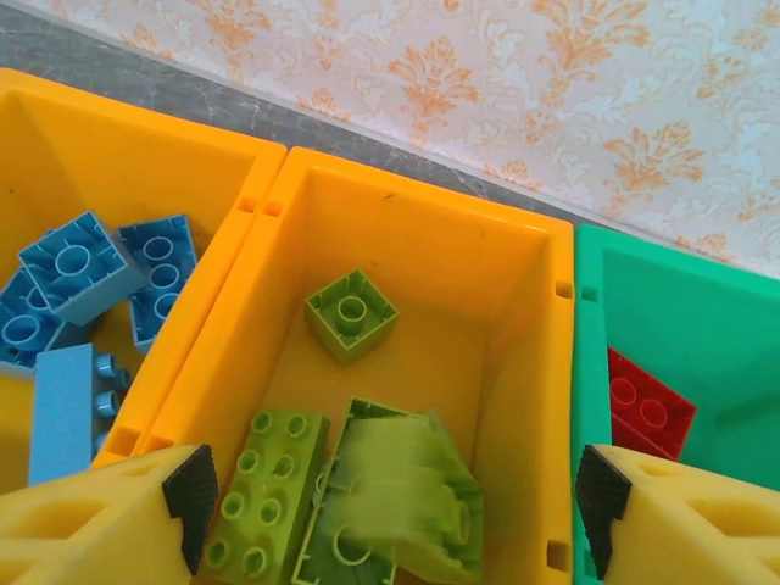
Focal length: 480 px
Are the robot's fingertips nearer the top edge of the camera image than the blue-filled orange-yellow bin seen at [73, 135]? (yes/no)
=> No
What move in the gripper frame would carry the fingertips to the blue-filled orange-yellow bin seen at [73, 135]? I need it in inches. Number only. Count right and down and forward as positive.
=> [-5.3, -1.7, 5.4]
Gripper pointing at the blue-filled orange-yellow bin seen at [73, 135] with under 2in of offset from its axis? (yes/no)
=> No
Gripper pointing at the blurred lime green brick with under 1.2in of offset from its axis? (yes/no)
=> No
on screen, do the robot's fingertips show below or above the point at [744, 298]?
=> Below
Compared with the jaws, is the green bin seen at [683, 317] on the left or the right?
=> right
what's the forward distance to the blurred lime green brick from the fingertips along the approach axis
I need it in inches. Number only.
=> 1.9
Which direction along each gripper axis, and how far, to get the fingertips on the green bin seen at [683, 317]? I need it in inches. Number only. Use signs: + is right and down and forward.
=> [5.0, 1.2, 4.5]
